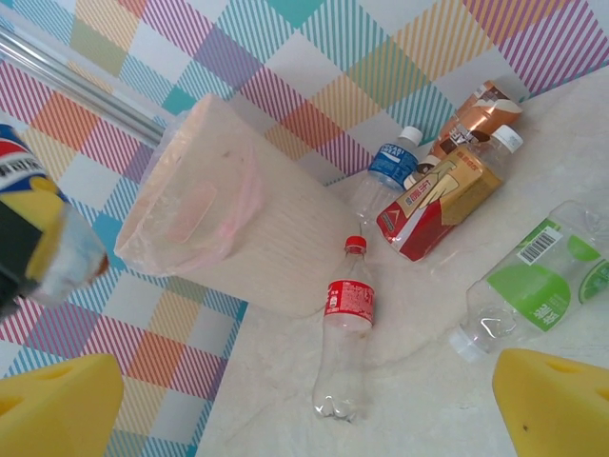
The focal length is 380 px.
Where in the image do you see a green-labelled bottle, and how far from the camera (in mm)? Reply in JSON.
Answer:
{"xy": [542, 286], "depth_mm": 291}

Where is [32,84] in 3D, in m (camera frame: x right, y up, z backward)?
(-0.497, 0.271, -0.689)

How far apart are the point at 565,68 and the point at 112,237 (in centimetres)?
76.4

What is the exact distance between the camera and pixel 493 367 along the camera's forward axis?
34.4 centimetres

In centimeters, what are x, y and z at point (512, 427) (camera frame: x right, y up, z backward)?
(5.0, -4.7, -8.7)

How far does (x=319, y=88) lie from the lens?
57.7 centimetres

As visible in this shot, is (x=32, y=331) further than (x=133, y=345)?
No

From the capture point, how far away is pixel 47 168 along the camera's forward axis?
2.224 feet

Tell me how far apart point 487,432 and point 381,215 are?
25.6 centimetres

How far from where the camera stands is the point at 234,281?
52.4cm

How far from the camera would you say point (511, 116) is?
1.411 ft

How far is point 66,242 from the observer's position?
10.52 inches

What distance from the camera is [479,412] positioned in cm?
33.5

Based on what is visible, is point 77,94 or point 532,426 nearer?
point 532,426

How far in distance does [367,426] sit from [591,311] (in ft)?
0.829

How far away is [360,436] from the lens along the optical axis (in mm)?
421

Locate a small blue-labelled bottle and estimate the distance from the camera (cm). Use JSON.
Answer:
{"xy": [390, 162], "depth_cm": 53.3}

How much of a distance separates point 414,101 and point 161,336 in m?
0.630

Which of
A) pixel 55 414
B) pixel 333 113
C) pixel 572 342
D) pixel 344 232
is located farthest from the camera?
pixel 333 113

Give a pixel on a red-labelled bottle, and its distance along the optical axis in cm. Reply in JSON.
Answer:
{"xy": [347, 305], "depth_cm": 46.3}
